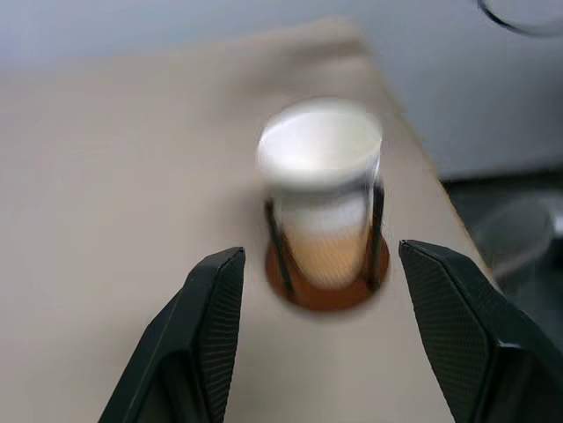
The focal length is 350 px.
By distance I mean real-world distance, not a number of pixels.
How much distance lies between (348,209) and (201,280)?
136 mm

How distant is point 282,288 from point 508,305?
0.210 m

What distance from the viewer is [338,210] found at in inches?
7.80

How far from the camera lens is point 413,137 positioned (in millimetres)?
363

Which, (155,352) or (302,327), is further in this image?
(302,327)

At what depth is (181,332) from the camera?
0.063 meters

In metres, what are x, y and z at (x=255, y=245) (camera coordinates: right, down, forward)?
(-0.022, 0.028, 0.297)

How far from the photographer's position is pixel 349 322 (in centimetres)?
24.2

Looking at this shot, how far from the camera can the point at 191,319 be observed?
0.066 meters

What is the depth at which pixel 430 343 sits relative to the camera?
0.274 feet

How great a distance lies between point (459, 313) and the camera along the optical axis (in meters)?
0.068

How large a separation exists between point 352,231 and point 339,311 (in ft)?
0.225

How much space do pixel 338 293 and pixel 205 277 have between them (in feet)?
0.642

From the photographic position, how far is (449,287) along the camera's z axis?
72 mm

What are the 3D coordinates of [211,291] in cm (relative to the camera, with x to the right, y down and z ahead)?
(-1.5, 1.7, 7.3)

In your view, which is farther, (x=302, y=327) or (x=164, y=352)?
(x=302, y=327)

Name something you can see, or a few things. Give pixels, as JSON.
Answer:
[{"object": "cups", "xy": [321, 150]}]
